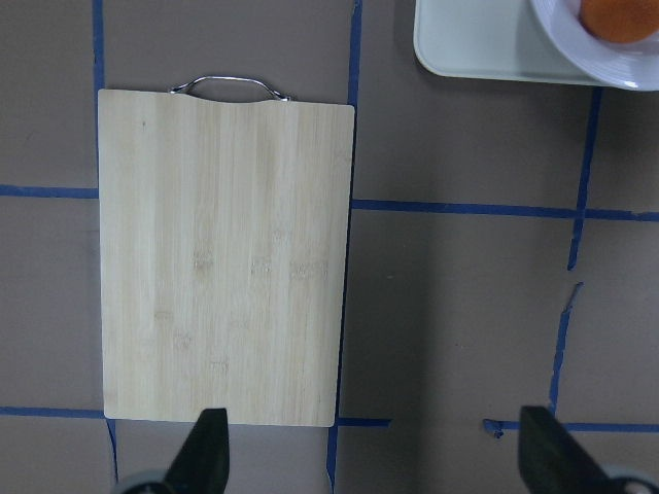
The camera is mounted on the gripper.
* **camera-to-point [34, 372] distance:** 50.3 centimeters.
* **lens-to-point [71, 75] distance:** 45.1 centimeters.
* **point [569, 135] distance from viewpoint:** 47.6 centimeters.
* **point [78, 68] distance from lens:** 45.0 centimeters.
